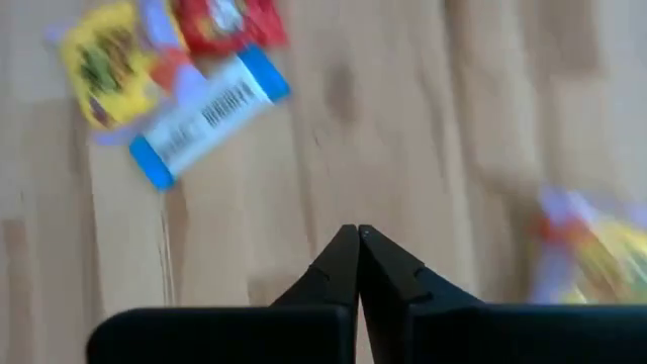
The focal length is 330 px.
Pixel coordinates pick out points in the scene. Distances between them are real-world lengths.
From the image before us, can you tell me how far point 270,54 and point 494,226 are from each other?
165mm

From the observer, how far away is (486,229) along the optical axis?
188 mm

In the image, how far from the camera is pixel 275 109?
0.635 feet

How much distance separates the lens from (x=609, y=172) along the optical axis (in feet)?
0.61

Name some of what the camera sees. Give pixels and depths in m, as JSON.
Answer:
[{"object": "blue bar", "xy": [207, 119], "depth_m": 0.186}]

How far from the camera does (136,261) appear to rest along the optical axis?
195 millimetres

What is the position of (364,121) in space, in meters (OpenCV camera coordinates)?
(0.020, -0.035, 0.192)

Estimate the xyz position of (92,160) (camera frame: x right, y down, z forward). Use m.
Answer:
(-0.144, -0.013, 0.197)

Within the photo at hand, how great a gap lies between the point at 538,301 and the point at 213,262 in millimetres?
182

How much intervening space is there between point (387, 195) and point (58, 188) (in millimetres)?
199

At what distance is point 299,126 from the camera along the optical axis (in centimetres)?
19.3

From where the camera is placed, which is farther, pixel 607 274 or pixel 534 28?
pixel 534 28

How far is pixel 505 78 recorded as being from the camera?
0.620 ft

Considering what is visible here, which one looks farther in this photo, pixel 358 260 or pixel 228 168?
pixel 228 168

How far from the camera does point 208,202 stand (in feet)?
0.64

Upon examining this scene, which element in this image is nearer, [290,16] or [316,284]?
[316,284]

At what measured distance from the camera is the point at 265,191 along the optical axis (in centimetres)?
19.3

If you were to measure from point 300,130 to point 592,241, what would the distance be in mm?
168
